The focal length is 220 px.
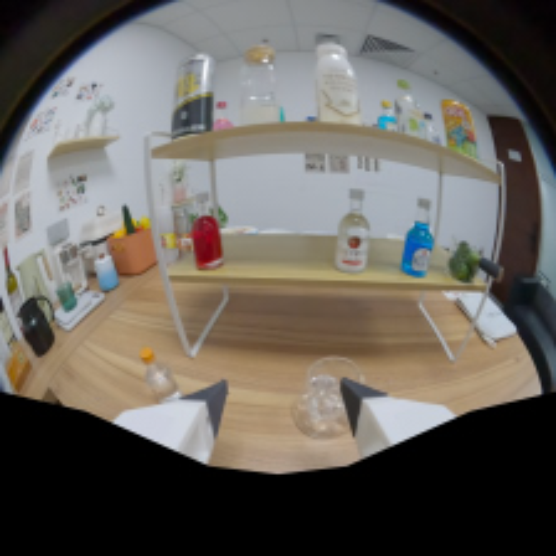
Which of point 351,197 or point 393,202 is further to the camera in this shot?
point 393,202

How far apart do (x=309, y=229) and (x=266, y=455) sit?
2.02m

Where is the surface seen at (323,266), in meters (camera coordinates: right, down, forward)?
(0.058, -0.016, 0.271)

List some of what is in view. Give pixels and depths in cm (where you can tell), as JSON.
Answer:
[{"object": "blue bottle", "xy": [418, 249], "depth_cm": 22.3}, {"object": "orange cap", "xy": [147, 353], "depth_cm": 21.3}, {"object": "red bottle", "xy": [207, 242], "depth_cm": 25.8}, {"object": "clear glass", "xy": [321, 400]}, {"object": "black kettle", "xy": [35, 326]}, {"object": "white bottle", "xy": [333, 80]}]

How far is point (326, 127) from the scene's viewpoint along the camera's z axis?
16.8cm

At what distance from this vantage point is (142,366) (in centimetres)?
30.9

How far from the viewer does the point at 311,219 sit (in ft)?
6.62

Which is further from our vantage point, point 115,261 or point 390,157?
point 115,261

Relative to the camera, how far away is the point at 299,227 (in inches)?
81.32

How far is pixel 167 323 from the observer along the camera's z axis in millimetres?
425

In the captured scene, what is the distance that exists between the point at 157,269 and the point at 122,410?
1.916 ft

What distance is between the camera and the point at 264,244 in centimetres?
36.7

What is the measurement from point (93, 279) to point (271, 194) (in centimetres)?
169.1

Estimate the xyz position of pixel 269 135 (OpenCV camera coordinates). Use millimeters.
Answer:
(-9, -150, 189)

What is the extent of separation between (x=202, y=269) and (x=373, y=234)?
206.0 centimetres

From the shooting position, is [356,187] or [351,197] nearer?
[351,197]

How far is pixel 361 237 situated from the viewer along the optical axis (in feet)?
0.75

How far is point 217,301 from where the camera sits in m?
0.51
